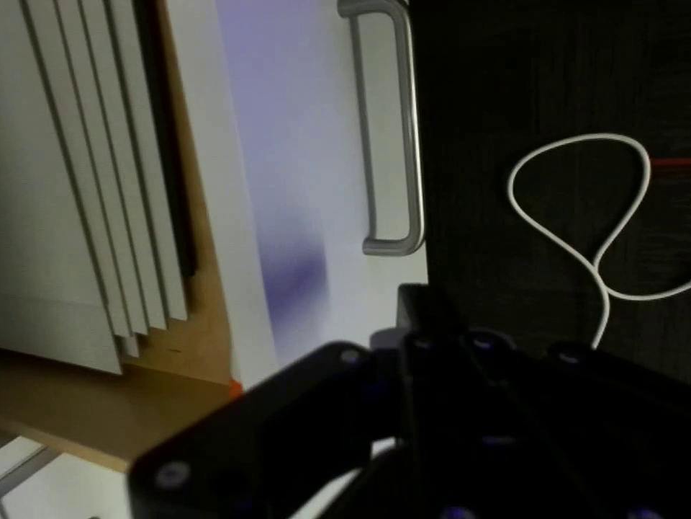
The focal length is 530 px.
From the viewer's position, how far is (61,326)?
0.405 meters

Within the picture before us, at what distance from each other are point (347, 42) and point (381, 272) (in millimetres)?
113

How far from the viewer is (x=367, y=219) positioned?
10.14 inches

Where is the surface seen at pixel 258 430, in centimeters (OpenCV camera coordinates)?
(-1.6, 3.1, 9.4)

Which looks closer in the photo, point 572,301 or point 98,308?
point 98,308

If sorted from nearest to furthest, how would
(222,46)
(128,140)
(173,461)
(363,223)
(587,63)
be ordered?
1. (173,461)
2. (222,46)
3. (363,223)
4. (128,140)
5. (587,63)

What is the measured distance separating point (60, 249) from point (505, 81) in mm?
750

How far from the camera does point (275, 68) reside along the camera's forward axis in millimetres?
182

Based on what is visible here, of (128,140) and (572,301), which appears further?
(572,301)

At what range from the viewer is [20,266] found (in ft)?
1.317

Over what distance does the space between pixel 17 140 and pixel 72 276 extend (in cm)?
9.9

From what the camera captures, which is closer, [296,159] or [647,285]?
[296,159]

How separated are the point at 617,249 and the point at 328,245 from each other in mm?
828

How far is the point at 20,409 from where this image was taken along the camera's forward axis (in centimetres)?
37.7

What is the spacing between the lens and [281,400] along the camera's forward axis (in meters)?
0.103

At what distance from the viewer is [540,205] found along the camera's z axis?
3.060 ft

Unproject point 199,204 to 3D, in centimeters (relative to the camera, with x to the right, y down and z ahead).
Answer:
(-9.2, -3.5, 33.0)

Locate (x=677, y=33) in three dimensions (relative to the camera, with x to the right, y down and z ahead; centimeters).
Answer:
(46.9, -31.9, 76.9)

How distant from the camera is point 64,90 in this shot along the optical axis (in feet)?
1.049

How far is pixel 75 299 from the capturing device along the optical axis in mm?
386

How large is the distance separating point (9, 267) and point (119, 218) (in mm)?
140

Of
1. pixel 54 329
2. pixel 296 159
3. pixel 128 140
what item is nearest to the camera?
pixel 296 159

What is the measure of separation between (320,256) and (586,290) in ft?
2.822
